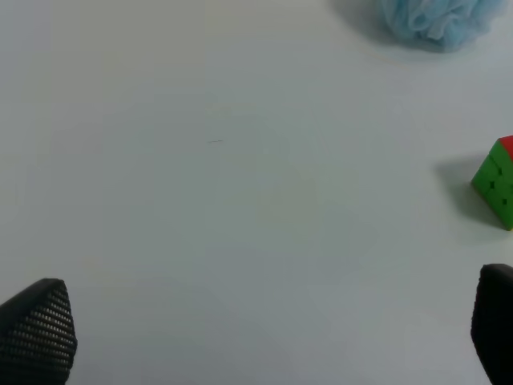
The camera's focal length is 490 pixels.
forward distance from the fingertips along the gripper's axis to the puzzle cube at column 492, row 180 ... 0.281 m
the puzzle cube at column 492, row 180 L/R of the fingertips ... Right
